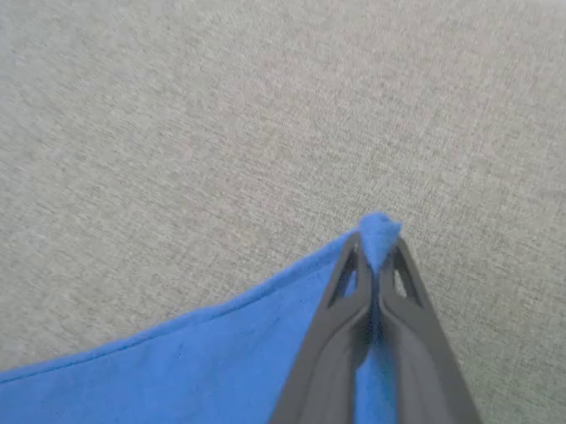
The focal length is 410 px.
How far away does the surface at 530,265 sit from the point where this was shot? About 14.2 cm
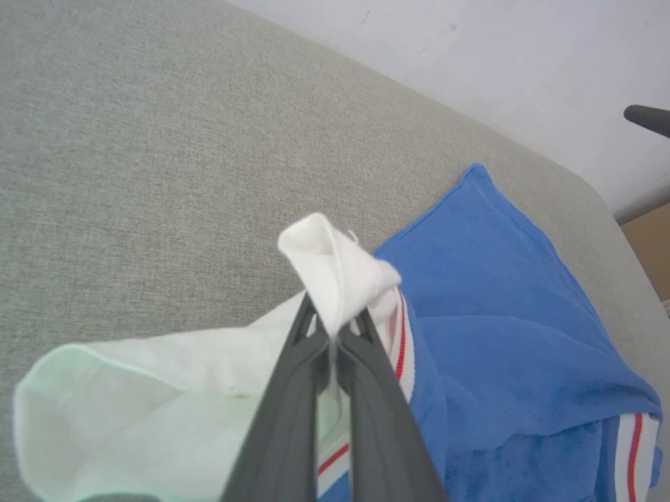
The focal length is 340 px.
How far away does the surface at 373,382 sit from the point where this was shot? About 6.9 cm
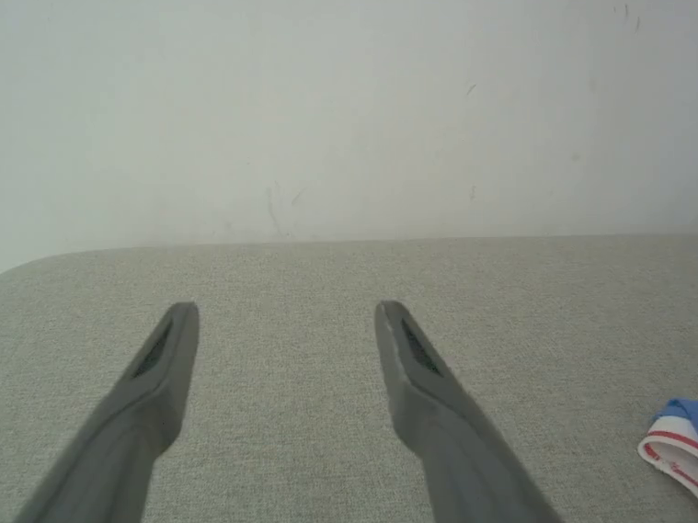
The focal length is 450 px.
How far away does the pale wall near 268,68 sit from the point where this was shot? About 49.2 cm
